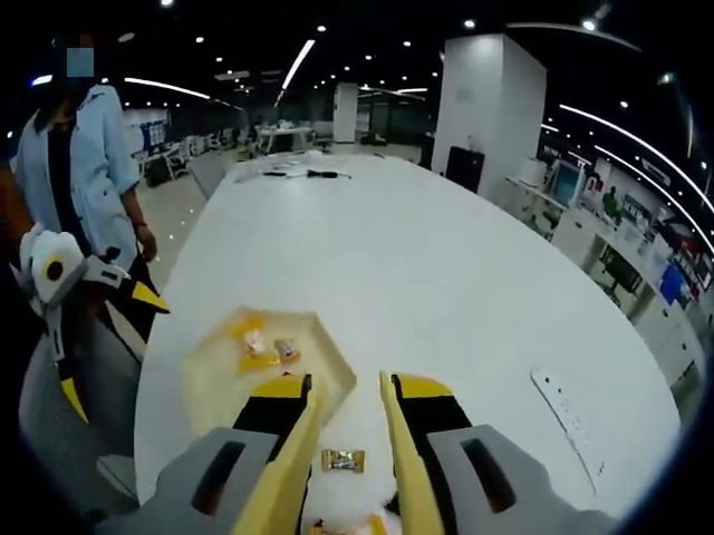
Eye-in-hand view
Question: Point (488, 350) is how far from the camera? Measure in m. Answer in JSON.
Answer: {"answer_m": 0.313}

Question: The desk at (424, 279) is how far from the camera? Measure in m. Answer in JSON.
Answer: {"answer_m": 0.447}

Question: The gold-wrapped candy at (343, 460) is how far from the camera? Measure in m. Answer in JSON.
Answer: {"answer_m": 0.186}

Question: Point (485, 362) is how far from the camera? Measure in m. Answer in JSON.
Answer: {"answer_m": 0.294}

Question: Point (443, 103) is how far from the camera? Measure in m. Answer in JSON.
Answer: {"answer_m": 2.341}

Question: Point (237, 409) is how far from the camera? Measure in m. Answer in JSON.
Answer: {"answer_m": 0.220}

